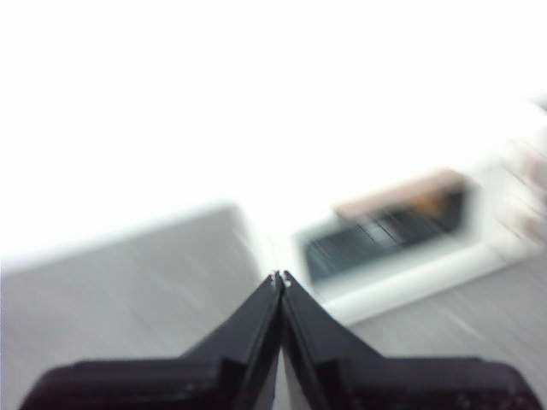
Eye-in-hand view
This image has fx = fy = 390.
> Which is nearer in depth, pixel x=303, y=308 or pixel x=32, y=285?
pixel x=303, y=308
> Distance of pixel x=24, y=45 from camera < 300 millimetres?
no
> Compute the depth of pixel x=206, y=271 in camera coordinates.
628 millimetres
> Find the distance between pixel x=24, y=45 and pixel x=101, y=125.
158 millimetres
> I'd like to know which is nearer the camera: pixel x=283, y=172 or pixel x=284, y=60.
pixel x=283, y=172
